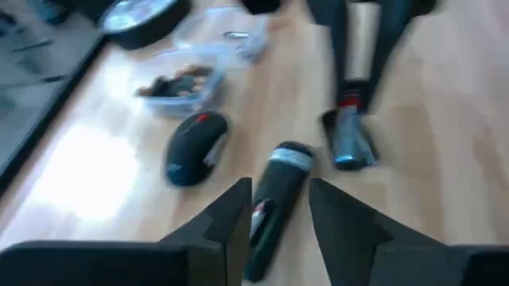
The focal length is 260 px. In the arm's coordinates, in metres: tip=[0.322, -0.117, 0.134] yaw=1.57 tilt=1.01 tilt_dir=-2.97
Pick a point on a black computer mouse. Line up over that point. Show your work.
Black computer mouse: at (199, 139)
Spot straight below the gripper: (314, 264)
Offset right in the picture ≈ -0.109 m
Offset up in the picture ≈ 0.132 m
Picture right, in the arm's axes = (cos(yaw), sin(yaw)) = (cos(1.57), sin(1.57)) = (0.001, 1.000)
Picture up, in the arm's axes = (-sin(yaw), cos(yaw)) = (-1.000, 0.001)
Move = offset right * picture right + offset up * picture up = -0.109 * (0.001, 1.000) + 0.132 * (-1.000, 0.001) = (-0.132, -0.109) m
Target = tip + move = (0.322, -0.117) + (-0.132, -0.109) = (0.190, -0.226) m
Distance to move = sqrt((-0.132)^2 + (-0.109)^2) = 0.171 m
Lined up before the move (within 0.02 m)? 0.171 >= 0.02, so no
